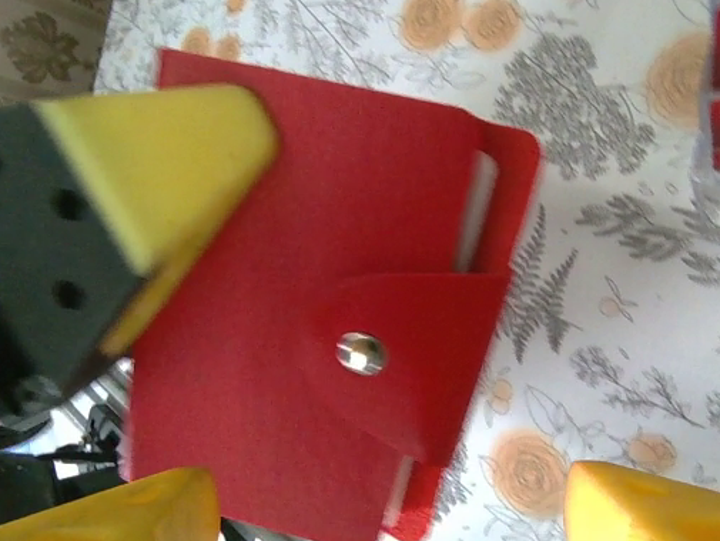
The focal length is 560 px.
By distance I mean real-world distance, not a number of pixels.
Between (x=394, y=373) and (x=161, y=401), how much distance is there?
0.060 meters

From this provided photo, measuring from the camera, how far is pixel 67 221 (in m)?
0.103

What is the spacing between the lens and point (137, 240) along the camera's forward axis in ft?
0.335

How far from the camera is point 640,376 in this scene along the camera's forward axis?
0.238 m

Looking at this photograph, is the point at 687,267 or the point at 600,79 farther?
the point at 600,79

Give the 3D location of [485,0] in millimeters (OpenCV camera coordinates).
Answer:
(67, -143, 294)

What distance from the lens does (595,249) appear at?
0.831 feet

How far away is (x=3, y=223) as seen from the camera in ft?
0.346

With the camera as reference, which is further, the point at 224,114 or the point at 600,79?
the point at 600,79

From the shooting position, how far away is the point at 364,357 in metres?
0.119

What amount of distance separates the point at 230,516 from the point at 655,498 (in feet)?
0.339

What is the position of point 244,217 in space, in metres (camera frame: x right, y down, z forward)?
(-0.025, -0.011, 0.123)

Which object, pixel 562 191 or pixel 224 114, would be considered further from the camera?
pixel 562 191

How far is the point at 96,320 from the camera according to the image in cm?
10.7

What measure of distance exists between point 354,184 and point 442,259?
0.080 ft

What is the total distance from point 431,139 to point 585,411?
0.622 ft

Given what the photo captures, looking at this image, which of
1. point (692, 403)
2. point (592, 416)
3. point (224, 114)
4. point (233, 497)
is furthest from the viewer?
point (592, 416)

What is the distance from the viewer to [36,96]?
0.580 meters

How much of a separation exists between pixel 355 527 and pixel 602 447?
0.160 meters

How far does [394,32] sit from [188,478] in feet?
0.993

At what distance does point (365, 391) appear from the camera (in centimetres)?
12.2

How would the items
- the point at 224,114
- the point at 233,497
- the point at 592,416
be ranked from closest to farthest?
the point at 224,114
the point at 233,497
the point at 592,416

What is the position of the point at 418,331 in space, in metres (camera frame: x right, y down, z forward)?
(0.012, 0.013, 0.118)
